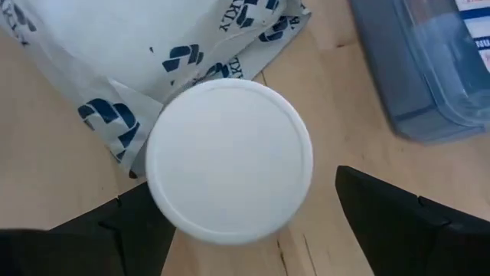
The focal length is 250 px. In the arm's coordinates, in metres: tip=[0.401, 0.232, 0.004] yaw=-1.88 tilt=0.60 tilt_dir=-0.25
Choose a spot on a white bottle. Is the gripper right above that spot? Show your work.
White bottle: at (229, 160)
Where the gripper would land: (269, 181)
Error right in the image: about -0.013 m
Error up in the image: about 0.001 m
Image right, in the arm's axes = (cos(yaw), sin(yaw)) = (cos(-1.88), sin(-1.88)) = (-0.304, -0.953)
Image up, in the arm's axes = (-sin(yaw), cos(yaw)) = (0.953, -0.304)
Move = error right * image right + error up * image up = -0.013 * (-0.304, -0.953) + 0.001 * (0.953, -0.304) = (0.005, 0.012) m
Target = tip + move = (0.401, 0.232) + (0.005, 0.012) = (0.406, 0.244) m
Distance to move = sqrt(0.005^2 + 0.012^2) = 0.013 m
Lined up (within 0.02 m)? 0.013 < 0.02, so yes
